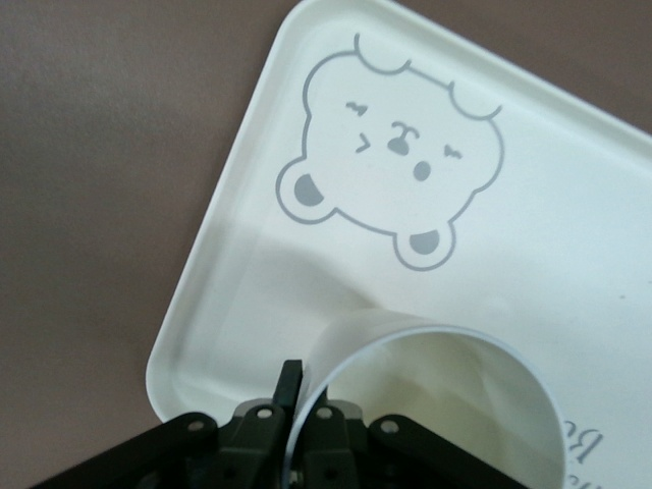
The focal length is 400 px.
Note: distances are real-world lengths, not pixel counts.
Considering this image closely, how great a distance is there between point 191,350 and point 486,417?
0.451ft

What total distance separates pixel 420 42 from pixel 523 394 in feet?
0.52

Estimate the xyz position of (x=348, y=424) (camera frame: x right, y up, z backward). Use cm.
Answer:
(0.6, -5.2, -11.7)

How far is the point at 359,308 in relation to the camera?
0.20m

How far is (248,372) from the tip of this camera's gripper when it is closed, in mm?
45

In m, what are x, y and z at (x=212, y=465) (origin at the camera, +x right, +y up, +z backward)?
(-0.027, -0.050, -0.091)

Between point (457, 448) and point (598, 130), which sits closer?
point (457, 448)

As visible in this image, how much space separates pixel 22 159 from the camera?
179 millimetres

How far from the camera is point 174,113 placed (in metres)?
0.18

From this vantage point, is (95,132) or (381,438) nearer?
(381,438)

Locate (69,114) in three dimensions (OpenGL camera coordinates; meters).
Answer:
(-0.118, 0.061, -0.178)

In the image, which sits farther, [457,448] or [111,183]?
[111,183]

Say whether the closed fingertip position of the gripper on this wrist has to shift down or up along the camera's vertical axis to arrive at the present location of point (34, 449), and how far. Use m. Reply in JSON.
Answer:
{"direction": "down", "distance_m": 0.038}

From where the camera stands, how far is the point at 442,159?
0.19m

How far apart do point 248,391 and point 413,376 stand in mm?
83

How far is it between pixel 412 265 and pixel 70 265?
0.541ft

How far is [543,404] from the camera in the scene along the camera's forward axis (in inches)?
5.38

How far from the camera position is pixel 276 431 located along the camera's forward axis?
113mm

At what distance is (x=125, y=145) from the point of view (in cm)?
18.2

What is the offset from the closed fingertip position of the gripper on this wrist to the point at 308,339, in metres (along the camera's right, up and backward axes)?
(0.000, 0.017, -0.034)

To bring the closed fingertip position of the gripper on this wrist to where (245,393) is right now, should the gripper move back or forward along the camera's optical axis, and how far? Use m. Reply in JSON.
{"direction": "forward", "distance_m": 0.034}

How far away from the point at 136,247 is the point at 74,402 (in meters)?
0.09

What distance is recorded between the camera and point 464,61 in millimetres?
184

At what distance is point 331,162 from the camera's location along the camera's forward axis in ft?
0.61
